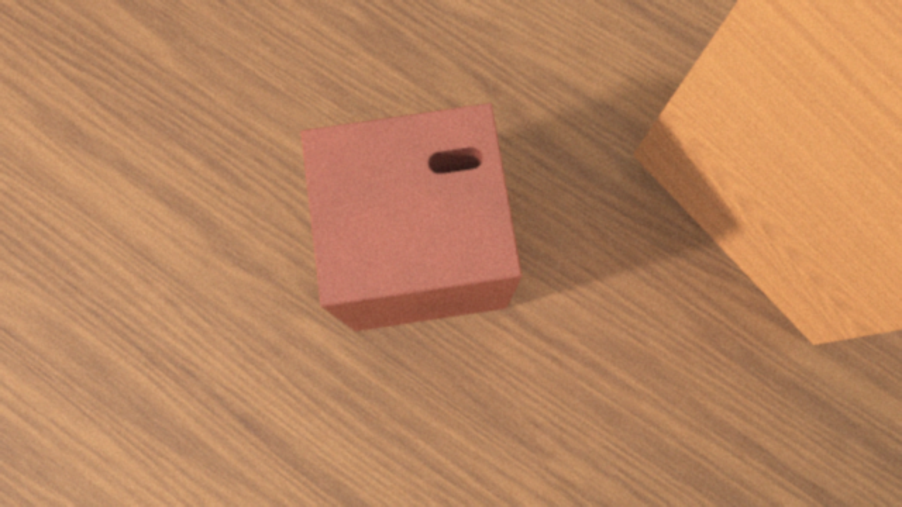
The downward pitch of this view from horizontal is 78 degrees.
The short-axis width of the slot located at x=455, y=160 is 0.8 centimeters.
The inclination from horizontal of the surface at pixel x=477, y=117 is 0 degrees.
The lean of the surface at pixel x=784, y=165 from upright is 0 degrees.
